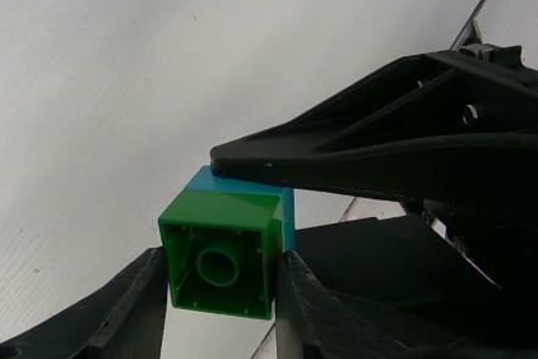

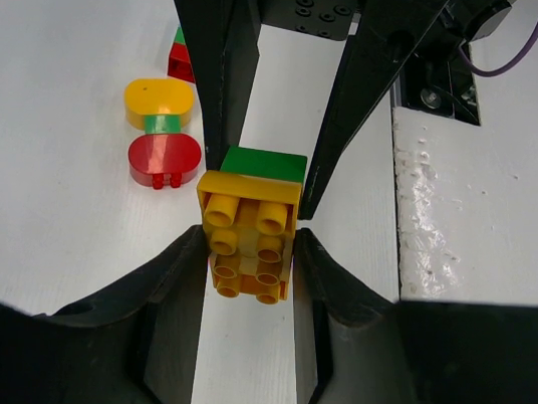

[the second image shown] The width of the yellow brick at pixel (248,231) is 0.03 metres.
